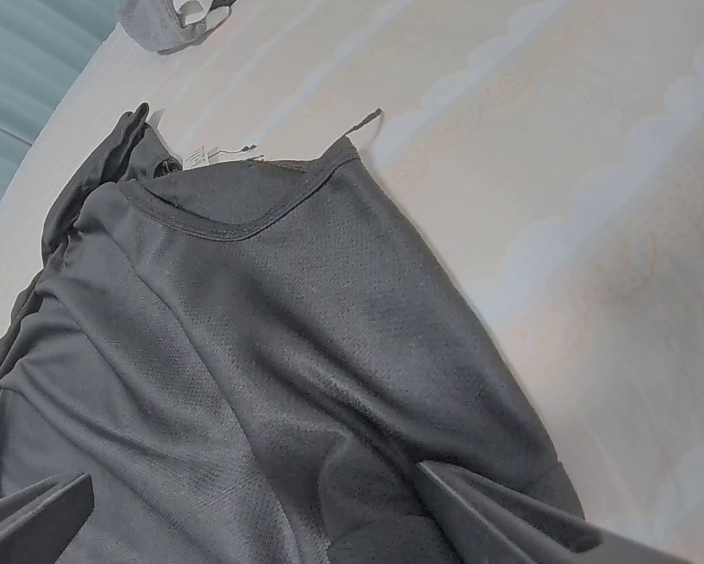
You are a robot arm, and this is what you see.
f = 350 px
From the viewpoint of this photo, the point at (456,37) is 16 centimetres away.
In this image, the depth of the point at (331,445) is roughly 10 centimetres.
The range offset of the point at (478,201) beyond the point at (487,417) is 3 centimetres.
In the depth comparison of the point at (376,376) and the point at (325,167), the closer one is the point at (376,376).
